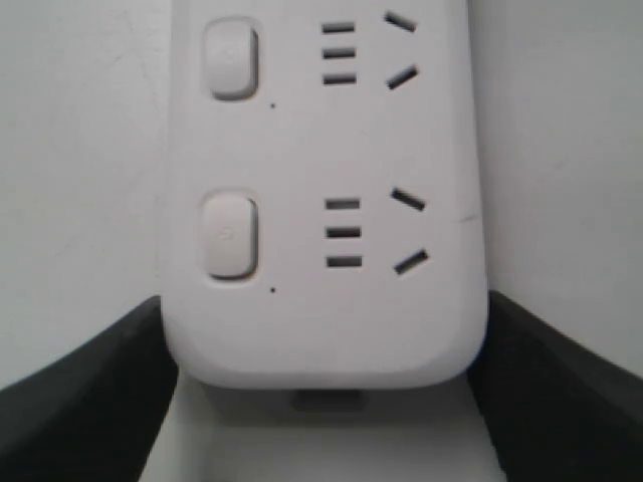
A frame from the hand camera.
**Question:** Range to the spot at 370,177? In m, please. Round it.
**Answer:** 0.10 m

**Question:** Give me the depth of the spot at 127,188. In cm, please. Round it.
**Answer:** 14 cm

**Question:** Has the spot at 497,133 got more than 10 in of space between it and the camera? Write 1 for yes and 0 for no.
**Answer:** 0

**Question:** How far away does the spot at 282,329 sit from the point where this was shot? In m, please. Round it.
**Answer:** 0.09 m

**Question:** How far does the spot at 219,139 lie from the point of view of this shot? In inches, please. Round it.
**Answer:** 4 in

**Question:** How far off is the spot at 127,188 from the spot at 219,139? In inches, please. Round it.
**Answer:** 2 in

